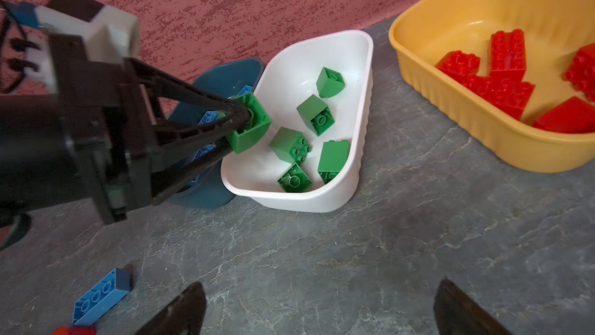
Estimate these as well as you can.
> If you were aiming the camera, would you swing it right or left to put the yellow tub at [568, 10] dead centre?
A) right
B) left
A
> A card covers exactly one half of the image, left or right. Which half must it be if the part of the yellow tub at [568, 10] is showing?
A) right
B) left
B
